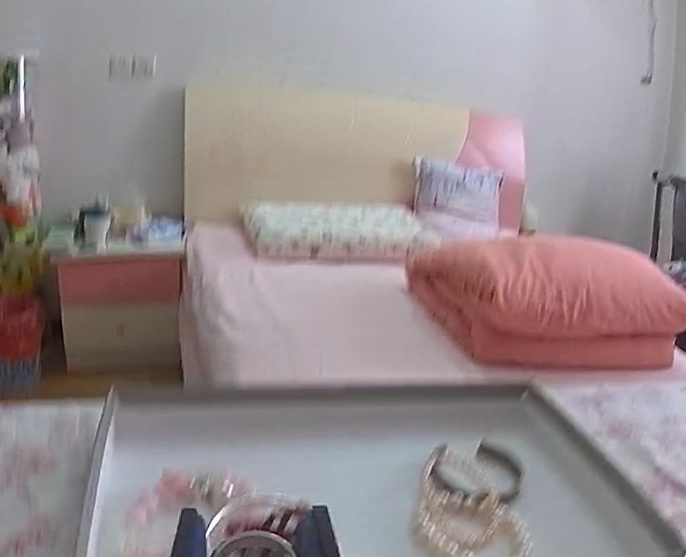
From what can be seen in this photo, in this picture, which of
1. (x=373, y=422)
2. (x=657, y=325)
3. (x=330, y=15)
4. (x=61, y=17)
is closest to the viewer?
(x=373, y=422)

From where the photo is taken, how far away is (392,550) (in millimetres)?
283

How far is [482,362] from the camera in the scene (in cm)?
128.5

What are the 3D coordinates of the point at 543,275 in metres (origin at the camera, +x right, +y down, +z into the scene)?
(0.475, -0.021, 1.284)

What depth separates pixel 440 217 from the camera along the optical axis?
7.357 feet

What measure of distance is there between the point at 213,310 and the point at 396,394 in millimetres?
1068

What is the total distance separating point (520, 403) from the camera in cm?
43.4

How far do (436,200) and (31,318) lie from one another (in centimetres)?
159.5

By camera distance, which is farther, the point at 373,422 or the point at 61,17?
the point at 61,17

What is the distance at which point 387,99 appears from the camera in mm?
2239

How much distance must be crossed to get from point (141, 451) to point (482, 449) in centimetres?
23.6

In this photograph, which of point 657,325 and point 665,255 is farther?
point 665,255

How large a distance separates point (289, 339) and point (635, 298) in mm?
879

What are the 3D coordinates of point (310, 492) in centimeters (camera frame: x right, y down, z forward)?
(-1.8, 12.8, 32.2)

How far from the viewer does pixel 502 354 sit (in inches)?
50.03

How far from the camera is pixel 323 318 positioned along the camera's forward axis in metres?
1.413

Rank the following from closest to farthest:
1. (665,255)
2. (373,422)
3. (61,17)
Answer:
(373,422) → (61,17) → (665,255)

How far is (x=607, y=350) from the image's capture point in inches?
51.20

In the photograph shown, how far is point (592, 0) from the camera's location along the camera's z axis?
2446 mm

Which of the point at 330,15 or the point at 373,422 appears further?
the point at 330,15

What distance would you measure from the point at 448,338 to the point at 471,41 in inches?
61.63

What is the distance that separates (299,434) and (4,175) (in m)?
1.835

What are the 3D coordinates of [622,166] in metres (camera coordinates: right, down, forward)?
(1.520, -0.662, 2.774)
